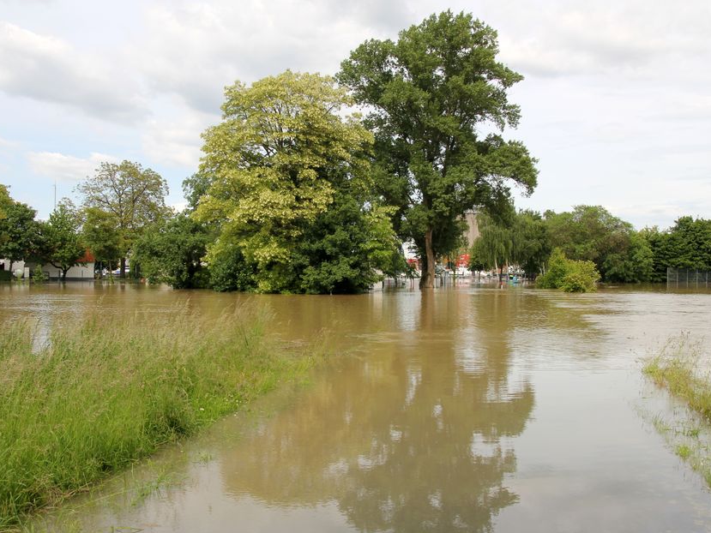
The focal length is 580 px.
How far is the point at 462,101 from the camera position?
4040 cm

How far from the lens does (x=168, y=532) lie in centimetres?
466

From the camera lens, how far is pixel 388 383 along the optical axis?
10.3 meters

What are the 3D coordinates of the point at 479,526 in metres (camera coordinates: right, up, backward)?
(1.02, -2.13, -4.75)

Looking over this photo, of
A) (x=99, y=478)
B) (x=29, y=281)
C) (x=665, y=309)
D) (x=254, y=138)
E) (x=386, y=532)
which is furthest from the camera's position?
(x=29, y=281)

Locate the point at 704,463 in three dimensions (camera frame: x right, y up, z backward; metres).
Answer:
(3.69, -2.08, -6.14)

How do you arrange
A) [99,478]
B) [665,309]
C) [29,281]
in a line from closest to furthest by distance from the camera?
[99,478] < [665,309] < [29,281]

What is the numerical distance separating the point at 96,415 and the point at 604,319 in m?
20.5

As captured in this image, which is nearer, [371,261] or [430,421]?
[430,421]

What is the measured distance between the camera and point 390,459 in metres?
6.34

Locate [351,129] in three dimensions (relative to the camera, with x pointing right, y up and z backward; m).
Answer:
(-0.27, 8.59, -36.60)

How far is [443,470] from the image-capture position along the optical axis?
19.8 ft

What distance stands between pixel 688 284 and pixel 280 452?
7145 centimetres

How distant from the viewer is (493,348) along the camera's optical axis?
48.0ft

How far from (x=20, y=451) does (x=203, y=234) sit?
42.1m

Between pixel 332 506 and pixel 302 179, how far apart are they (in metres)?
32.5

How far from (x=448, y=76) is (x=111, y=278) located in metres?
47.0

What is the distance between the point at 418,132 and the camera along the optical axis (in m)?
41.3

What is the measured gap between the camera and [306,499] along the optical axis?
210 inches

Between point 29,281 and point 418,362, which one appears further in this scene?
point 29,281

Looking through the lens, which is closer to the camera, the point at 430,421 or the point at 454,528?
the point at 454,528

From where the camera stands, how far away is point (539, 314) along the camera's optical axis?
80.3 feet

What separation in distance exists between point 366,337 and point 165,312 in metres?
8.50
